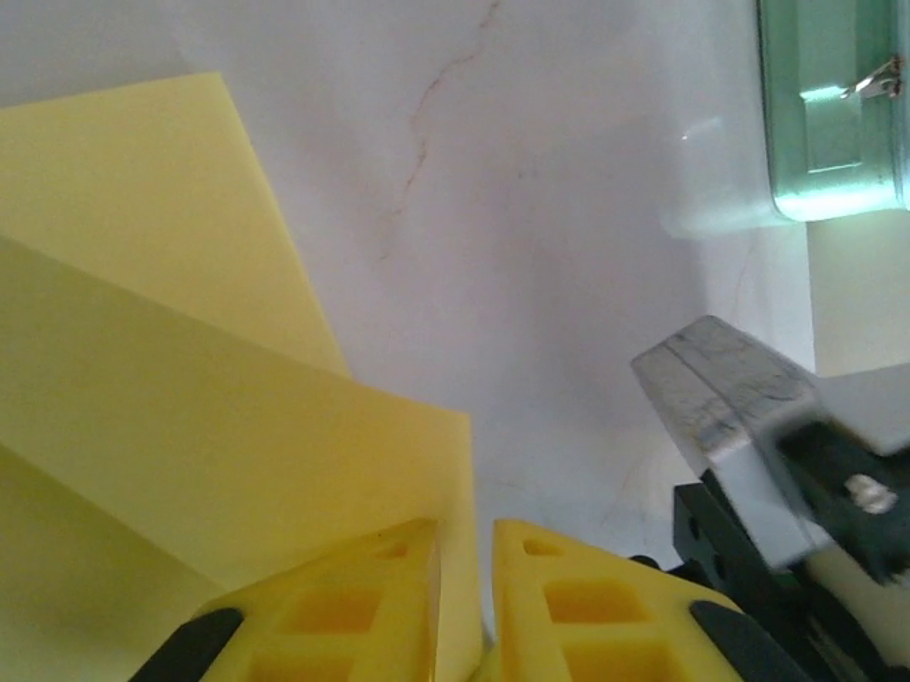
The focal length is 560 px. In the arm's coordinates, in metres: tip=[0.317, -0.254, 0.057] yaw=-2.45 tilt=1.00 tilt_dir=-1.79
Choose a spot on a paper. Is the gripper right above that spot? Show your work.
Paper: at (212, 397)
Where the gripper would land: (333, 519)
Error right in the image ≈ -0.026 m
Error up in the image ≈ 0.025 m
Image right, in the arm's axes = (cos(yaw), sin(yaw)) = (cos(-2.45), sin(-2.45)) = (-0.770, -0.638)
Image up, in the arm's axes = (-sin(yaw), cos(yaw)) = (0.638, -0.770)
Move = error right × image right + error up × image up = -0.026 × (-0.770, -0.638) + 0.025 × (0.638, -0.770) = (0.036, -0.003) m
New position = tip + move = (0.317, -0.254) + (0.036, -0.003) = (0.353, -0.257) m
Distance to move = √(0.036² + (-0.003)²) = 0.036 m
Lined up (within 0.02 m)? 0.036 ≥ 0.02, so no
